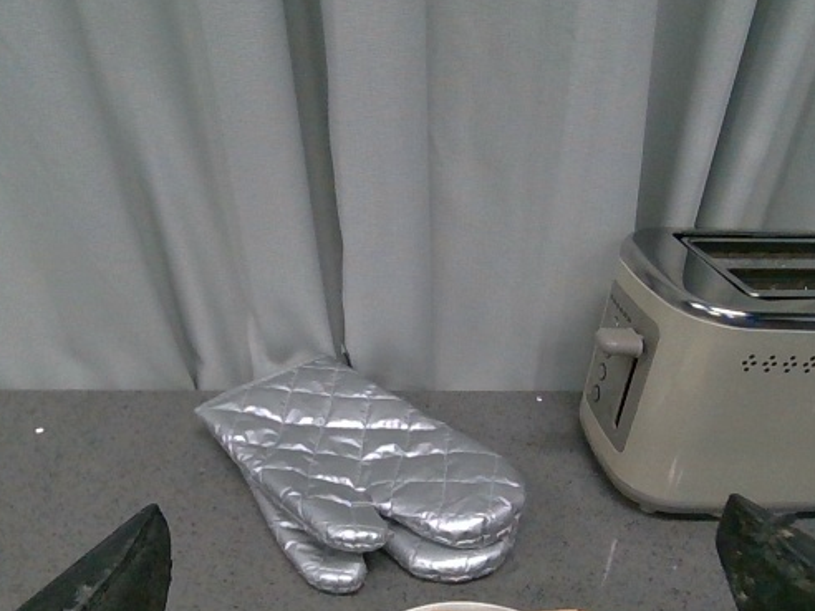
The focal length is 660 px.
Question: Scanning sideways across the image, starting from which edge, right or left, would the toaster turn up later?
A. right
B. left
Answer: B

Question: After a left-right mirror of this image, would the toaster sit in the left or right half?
A. right
B. left
Answer: B

